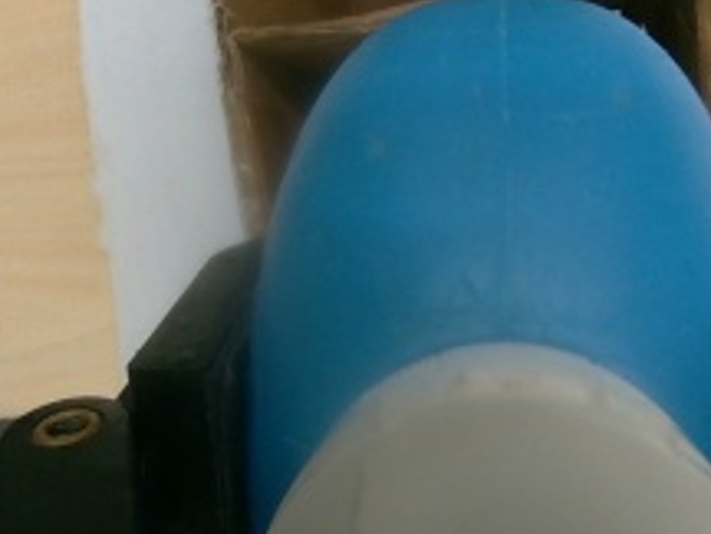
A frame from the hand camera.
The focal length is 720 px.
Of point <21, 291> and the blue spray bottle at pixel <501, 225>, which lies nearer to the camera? the blue spray bottle at pixel <501, 225>
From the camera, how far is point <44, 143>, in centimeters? 36.6 cm
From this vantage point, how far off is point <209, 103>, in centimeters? 32.8 cm
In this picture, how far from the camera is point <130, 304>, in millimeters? 349 mm
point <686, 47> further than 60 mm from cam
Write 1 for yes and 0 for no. 1
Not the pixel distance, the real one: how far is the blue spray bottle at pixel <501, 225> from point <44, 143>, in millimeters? 345 mm
